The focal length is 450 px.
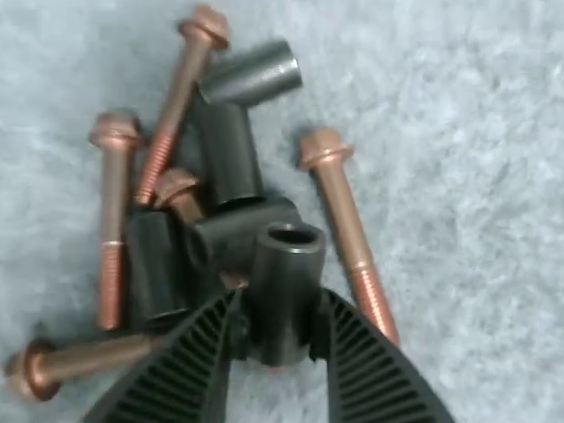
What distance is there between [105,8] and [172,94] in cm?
5.5

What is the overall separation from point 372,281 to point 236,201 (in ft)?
0.168

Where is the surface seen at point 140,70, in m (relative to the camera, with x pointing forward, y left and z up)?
(0.177, 0.054, 0.054)

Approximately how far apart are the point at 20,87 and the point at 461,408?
198 millimetres

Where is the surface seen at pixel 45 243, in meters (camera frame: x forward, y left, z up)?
(0.168, 0.085, -0.012)

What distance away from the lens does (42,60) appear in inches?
7.25

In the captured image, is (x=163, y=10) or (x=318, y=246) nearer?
(x=318, y=246)

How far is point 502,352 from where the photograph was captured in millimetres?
138

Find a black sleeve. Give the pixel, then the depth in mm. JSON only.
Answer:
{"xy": [287, 261], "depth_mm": 112}

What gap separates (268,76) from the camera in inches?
6.00

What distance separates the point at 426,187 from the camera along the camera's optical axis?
0.499 feet

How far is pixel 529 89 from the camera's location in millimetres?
154

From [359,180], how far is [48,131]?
11.9cm

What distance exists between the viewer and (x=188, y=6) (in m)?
0.180

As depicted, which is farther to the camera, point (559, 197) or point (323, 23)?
point (323, 23)

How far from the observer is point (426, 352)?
0.142 meters

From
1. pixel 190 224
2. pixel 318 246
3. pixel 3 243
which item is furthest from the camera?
pixel 3 243

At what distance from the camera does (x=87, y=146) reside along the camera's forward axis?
0.174 metres
